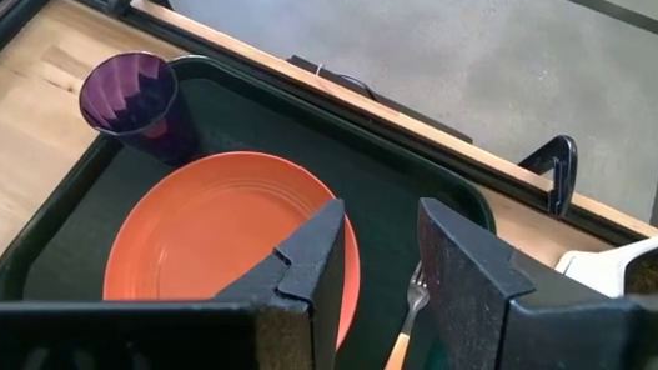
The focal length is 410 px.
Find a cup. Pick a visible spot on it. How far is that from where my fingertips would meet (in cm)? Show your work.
Where the fingertips would meet: pixel (386, 215), depth ~ 10.9 cm
Cup: pixel (132, 105), depth ~ 42.4 cm
Forward = object depth - fingertip depth = 42.4 - 10.9 = 31.5 cm
Right of the fingertips ~ -23.6 cm
Down from the fingertips ~ -6.2 cm
Total distance = sqrt(forward**2 + right**2 + down**2) = sqrt(31.5**2 + (-23.6)**2 + (-6.2)**2) = 39.8 cm
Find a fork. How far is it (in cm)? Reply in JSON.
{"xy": [416, 293], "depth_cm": 42.8}
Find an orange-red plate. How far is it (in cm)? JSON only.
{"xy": [221, 211], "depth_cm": 44.6}
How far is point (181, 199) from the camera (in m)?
0.439
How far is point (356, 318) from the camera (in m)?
0.418
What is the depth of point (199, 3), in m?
1.582
